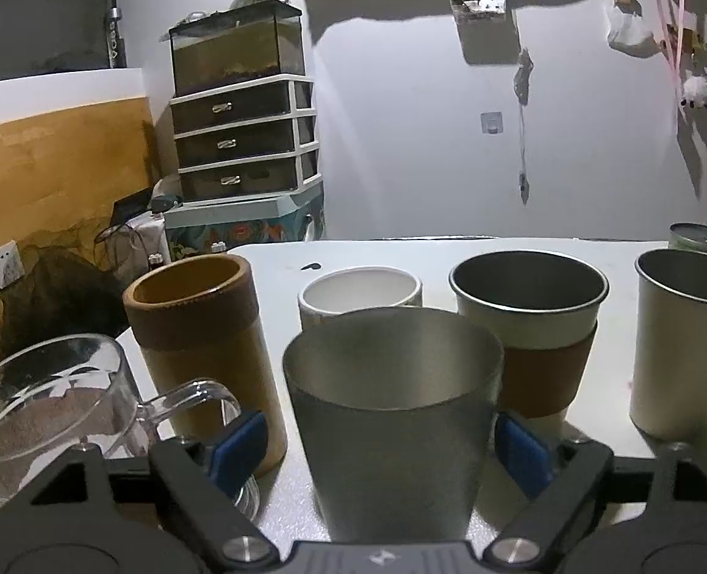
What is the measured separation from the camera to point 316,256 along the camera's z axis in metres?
0.608

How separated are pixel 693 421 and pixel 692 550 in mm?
232

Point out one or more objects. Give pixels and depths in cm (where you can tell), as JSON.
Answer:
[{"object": "cream metal cup", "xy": [693, 342], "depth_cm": 18.7}, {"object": "grey metal cup", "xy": [394, 415]}, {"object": "brown cylinder cup", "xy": [199, 348], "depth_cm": 21.0}, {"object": "sleeved cup", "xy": [535, 330], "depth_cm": 19.5}, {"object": "white cup", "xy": [361, 297]}, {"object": "glass mug", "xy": [47, 415]}]

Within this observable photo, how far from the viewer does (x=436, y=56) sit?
1040 millimetres

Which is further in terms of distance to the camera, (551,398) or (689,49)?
(689,49)

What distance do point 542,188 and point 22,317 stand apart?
4.092 ft

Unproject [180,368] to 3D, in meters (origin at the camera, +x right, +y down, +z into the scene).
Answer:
(-0.086, 0.039, 0.212)

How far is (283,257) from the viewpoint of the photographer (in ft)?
2.022

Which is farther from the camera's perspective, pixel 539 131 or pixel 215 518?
pixel 539 131

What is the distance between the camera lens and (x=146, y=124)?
1.261 metres

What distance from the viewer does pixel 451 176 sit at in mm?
1162

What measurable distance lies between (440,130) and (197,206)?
2.097ft

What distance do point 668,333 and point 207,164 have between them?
3.487 feet

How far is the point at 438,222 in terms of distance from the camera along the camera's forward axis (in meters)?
1.218

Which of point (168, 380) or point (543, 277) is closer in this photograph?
point (168, 380)

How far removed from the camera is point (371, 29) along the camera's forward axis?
1.049m

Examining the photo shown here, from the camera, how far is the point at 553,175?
108.6cm

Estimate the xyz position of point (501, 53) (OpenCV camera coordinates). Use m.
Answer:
(0.361, -0.596, 0.995)
